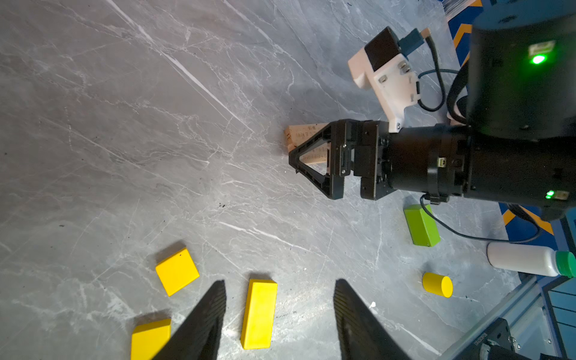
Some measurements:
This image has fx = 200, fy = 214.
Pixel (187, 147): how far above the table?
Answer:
0.0 inches
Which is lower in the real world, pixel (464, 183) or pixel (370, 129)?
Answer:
Pixel (370, 129)
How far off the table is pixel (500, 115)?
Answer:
7.8 inches
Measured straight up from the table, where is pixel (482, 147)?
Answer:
7.0 inches
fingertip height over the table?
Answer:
6.0 inches
